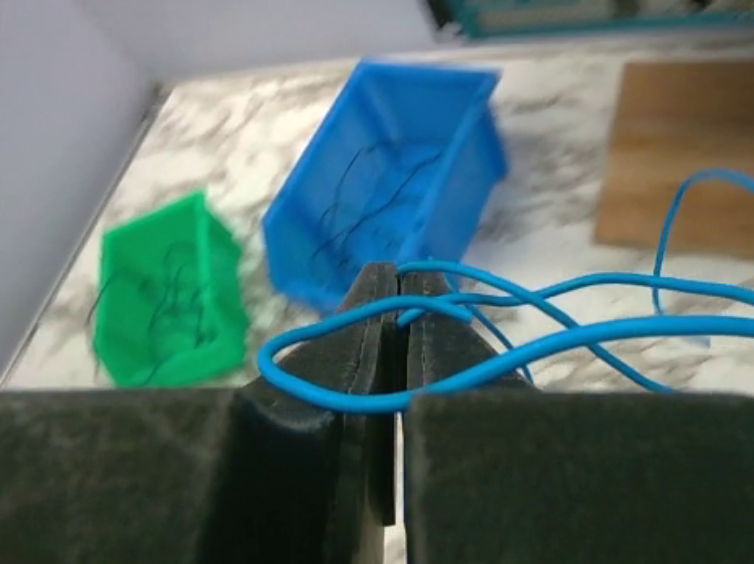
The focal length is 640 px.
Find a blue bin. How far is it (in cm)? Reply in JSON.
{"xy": [396, 175], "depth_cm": 68.2}
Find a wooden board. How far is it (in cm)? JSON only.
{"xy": [688, 119], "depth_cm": 60.4}
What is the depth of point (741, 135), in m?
0.577
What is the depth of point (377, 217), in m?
0.656
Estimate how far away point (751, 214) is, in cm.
53.1
